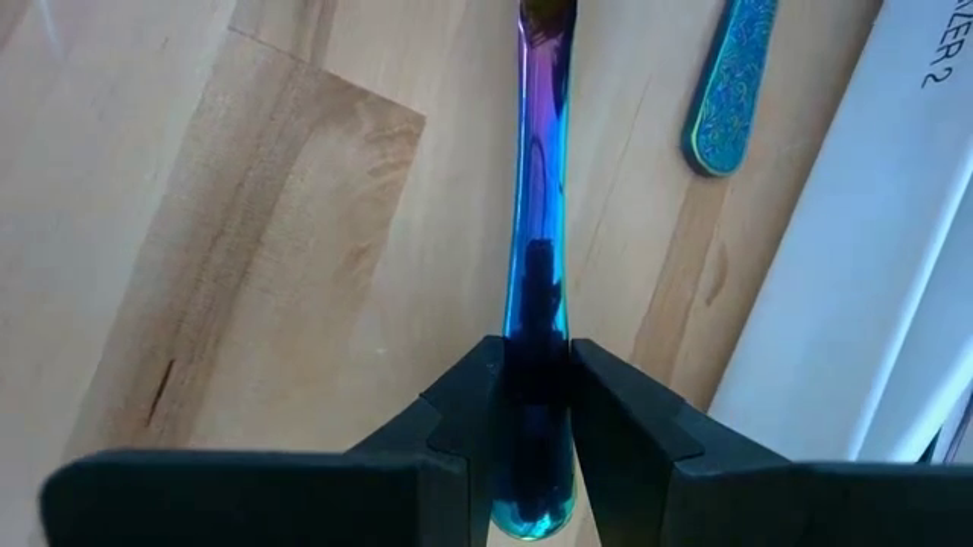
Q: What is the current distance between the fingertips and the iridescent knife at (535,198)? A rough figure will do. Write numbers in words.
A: four centimetres
